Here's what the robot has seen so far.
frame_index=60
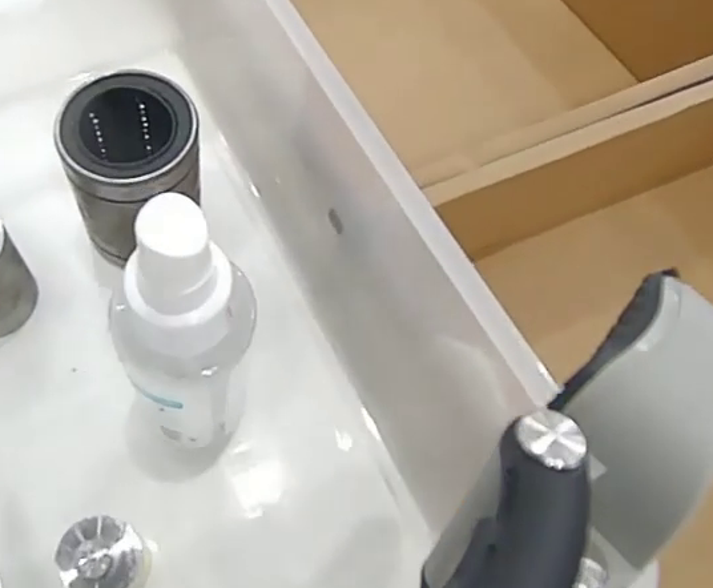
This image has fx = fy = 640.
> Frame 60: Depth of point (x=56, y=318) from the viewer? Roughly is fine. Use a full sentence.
The camera sees point (x=56, y=318) at a depth of 10 inches.
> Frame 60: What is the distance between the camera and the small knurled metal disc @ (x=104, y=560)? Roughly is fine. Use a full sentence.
The depth of the small knurled metal disc @ (x=104, y=560) is 7 inches.
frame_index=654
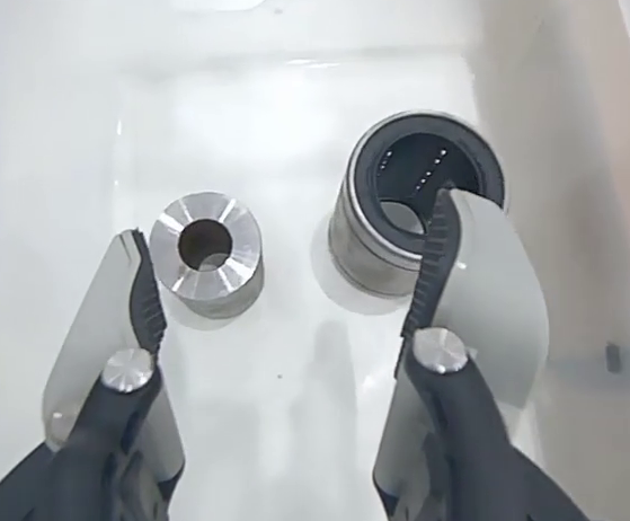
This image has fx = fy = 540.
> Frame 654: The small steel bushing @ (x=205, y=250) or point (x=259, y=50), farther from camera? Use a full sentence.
Of the small steel bushing @ (x=205, y=250) and point (x=259, y=50), the more distant from the viewpoint is point (x=259, y=50).
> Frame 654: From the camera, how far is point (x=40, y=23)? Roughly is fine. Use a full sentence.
The camera depth at point (x=40, y=23) is 7 inches.
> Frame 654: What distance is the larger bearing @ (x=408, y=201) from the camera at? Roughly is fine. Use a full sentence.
The picture puts the larger bearing @ (x=408, y=201) at a depth of 8 inches.
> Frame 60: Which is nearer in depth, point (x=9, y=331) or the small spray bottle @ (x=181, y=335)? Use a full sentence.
Between the small spray bottle @ (x=181, y=335) and point (x=9, y=331), the nearer to the camera turns out to be the small spray bottle @ (x=181, y=335).
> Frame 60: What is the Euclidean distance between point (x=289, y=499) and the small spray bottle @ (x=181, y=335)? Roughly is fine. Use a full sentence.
The direct distance between point (x=289, y=499) and the small spray bottle @ (x=181, y=335) works out to 5 inches.
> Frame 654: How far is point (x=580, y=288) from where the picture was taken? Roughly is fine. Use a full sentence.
Relative to the camera, point (x=580, y=288) sits at a depth of 7 inches.
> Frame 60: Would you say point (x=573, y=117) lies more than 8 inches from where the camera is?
Yes.
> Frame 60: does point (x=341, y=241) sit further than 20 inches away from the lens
No.
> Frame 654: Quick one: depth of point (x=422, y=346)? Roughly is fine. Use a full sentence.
The estimated depth of point (x=422, y=346) from the camera is 4 inches.
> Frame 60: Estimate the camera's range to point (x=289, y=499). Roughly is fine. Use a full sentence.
The camera's distance to point (x=289, y=499) comes out to 9 inches.
